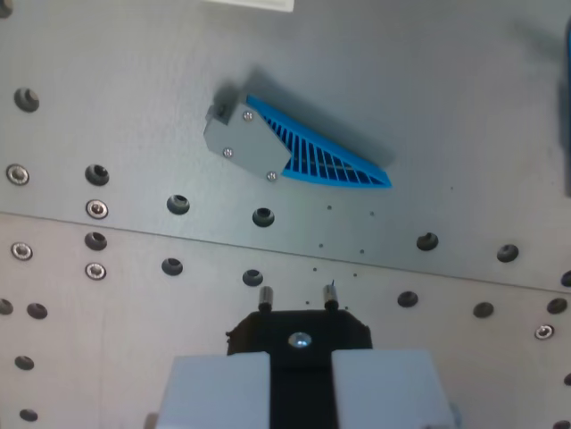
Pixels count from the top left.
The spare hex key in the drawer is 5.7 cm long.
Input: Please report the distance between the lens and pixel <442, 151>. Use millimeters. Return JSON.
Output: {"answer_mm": 418}
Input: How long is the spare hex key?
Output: 5.7 cm long
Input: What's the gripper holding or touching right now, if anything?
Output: It doesn't appear to be holding anything.
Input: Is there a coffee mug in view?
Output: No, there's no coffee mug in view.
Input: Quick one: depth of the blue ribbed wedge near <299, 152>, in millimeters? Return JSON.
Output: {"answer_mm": 385}
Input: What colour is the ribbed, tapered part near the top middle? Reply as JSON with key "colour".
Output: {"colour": "blue"}
